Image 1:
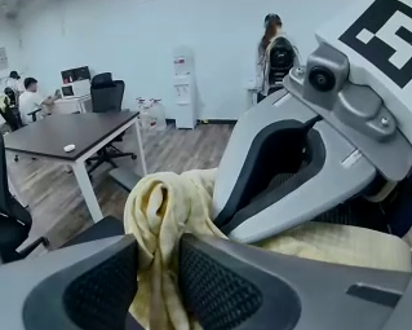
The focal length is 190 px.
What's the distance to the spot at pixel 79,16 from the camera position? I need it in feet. 8.9
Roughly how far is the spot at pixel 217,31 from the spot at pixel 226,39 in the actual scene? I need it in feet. 0.6
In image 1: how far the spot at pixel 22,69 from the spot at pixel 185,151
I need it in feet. 16.9
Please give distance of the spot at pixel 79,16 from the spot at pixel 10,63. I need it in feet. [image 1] 8.2
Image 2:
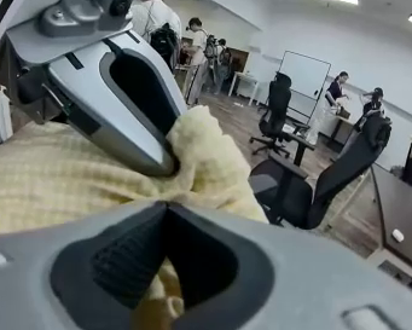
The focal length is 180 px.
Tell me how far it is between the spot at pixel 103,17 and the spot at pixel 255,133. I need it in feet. 11.8
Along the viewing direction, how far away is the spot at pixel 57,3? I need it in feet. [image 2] 0.2
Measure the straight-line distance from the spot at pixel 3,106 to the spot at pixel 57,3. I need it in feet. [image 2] 6.0
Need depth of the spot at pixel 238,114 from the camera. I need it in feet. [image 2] 13.6
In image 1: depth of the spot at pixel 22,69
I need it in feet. 11.1
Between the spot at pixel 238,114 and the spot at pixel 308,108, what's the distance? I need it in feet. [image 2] 6.0
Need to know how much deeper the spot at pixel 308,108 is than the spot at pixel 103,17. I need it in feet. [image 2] 13.8
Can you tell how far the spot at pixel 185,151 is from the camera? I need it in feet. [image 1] 8.9
